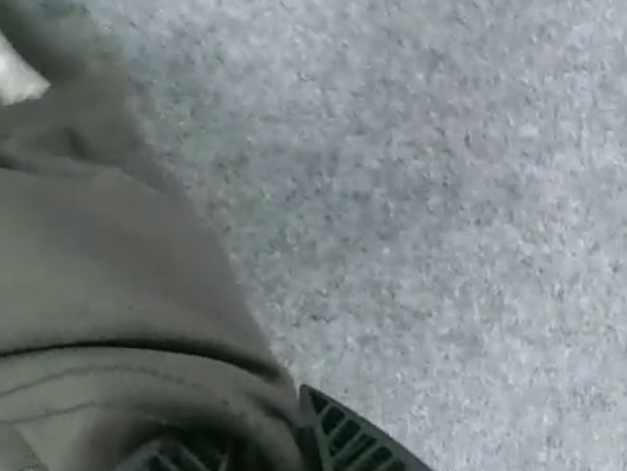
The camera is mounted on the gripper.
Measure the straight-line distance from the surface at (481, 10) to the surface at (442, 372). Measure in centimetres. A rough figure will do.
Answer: 16
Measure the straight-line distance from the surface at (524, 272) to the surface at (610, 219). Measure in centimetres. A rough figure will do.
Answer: 5
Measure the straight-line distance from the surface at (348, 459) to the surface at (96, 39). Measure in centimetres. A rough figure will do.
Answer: 21
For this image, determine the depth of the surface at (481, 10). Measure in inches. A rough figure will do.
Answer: 13
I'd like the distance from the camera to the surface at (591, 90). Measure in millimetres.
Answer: 334
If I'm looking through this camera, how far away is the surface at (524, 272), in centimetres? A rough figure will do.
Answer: 32
